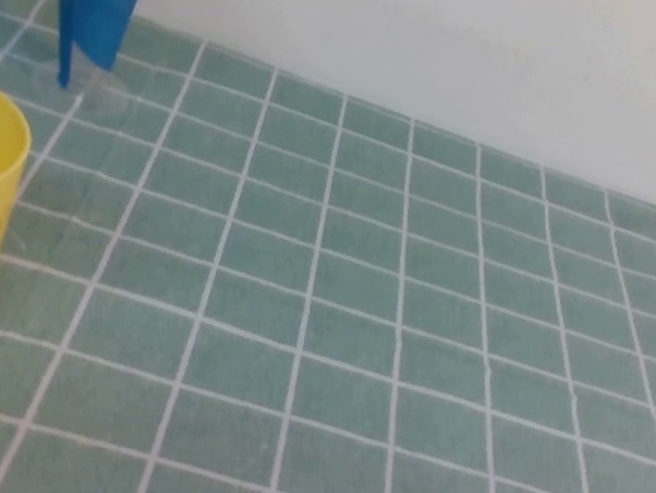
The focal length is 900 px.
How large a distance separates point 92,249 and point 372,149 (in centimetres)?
20.7

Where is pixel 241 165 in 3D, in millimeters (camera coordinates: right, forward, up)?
(-47, 499, 44)

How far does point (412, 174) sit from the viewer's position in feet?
1.816

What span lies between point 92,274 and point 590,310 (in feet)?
0.910

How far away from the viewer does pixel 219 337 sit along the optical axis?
0.398 m

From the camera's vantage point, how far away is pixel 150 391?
36.3 centimetres

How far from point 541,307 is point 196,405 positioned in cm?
21.8

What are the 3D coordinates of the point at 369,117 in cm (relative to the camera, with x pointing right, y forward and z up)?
(2.7, 58.5, 8.3)

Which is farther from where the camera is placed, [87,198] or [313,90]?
[313,90]

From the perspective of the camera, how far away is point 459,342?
0.452m

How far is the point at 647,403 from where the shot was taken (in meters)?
0.467

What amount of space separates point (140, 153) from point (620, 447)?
0.284 meters

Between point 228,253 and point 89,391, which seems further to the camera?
point 228,253

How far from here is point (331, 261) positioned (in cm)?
46.5

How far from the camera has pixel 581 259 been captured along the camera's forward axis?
0.548m

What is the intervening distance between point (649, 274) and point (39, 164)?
0.363 meters

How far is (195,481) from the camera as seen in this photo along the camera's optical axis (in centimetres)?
33.9

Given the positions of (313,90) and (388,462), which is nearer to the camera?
(388,462)

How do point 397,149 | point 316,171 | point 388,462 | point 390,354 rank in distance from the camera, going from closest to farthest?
point 388,462, point 390,354, point 316,171, point 397,149

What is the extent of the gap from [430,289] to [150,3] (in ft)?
0.844

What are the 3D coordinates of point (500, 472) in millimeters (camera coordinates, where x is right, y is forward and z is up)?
(77, 396, -101)

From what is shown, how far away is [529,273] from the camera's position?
51.8 centimetres

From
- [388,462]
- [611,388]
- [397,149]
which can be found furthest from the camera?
[397,149]
